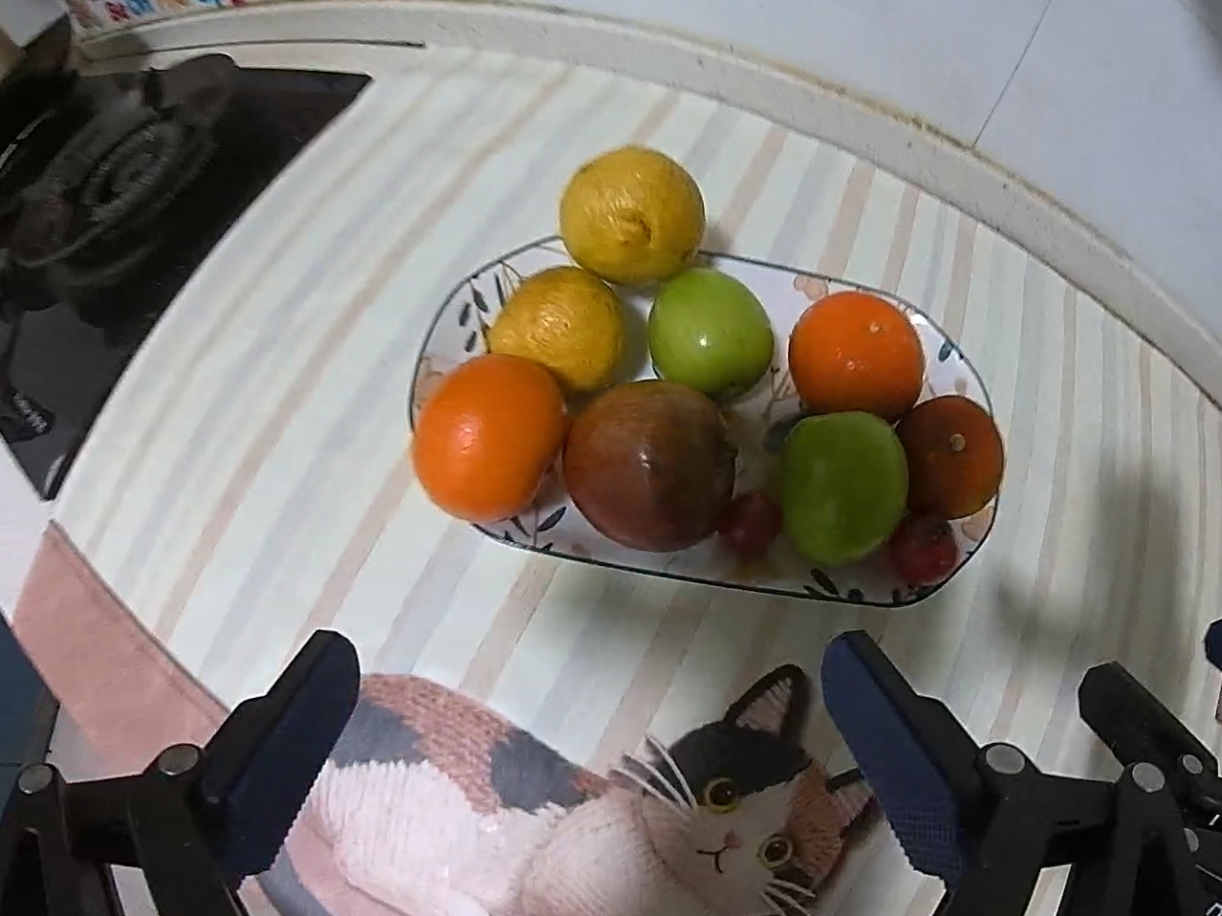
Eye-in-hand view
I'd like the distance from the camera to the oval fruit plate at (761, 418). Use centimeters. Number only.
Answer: 26.7
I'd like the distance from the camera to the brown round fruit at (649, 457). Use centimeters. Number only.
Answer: 19.7
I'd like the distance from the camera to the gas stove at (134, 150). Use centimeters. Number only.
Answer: 35.2
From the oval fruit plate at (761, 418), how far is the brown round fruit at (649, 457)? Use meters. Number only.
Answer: 0.094
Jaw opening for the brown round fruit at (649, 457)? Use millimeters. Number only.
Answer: 64
